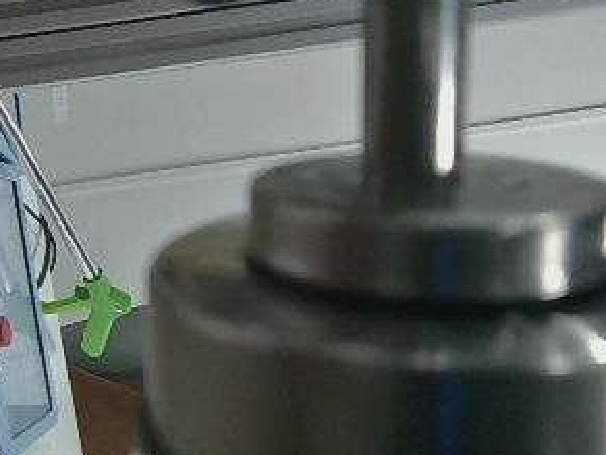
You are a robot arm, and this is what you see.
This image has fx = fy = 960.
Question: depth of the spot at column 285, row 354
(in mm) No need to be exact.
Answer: 194 mm

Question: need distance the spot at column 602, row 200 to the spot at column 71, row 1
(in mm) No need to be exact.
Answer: 428 mm

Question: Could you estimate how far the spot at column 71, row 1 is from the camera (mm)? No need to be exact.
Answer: 578 mm

